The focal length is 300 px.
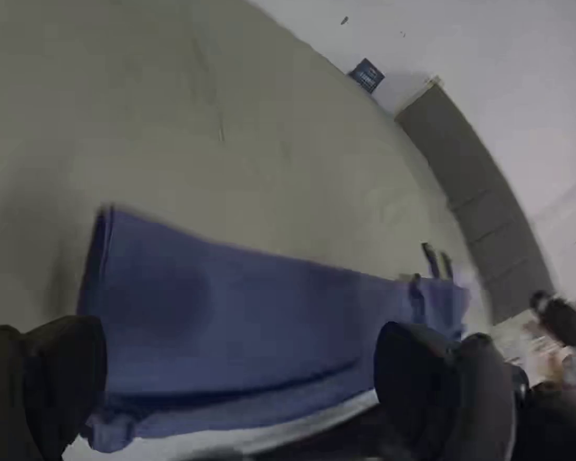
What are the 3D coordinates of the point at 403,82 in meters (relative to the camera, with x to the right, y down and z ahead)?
(0.632, -0.752, 1.373)

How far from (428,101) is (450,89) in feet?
0.951

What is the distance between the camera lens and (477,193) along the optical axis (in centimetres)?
108.5

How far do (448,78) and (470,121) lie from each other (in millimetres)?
492

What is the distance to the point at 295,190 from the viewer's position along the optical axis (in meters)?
0.353

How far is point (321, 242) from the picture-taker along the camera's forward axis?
0.355m

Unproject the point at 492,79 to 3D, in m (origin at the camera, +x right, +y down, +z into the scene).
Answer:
(1.303, -0.851, 1.410)

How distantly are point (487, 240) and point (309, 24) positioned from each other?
111.7 centimetres

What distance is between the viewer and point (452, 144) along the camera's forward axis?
1209mm

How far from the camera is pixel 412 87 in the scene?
141.1 centimetres

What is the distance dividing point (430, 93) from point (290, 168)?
1.383 metres

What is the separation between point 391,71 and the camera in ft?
4.282

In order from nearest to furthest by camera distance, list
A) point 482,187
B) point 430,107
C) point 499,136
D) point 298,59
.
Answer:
1. point 298,59
2. point 482,187
3. point 430,107
4. point 499,136

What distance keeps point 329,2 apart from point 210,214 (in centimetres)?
116.4

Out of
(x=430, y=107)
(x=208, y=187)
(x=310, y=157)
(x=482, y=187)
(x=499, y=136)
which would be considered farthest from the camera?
(x=499, y=136)

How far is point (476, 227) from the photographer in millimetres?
1055

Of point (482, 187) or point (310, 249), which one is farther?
point (482, 187)

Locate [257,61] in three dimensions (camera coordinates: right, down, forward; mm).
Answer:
(-46, -289, 451)

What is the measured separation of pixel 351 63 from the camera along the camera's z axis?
1237 millimetres

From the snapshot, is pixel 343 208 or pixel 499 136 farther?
pixel 499 136

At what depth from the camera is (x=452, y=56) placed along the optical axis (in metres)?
1.246

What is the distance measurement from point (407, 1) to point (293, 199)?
1.235 m
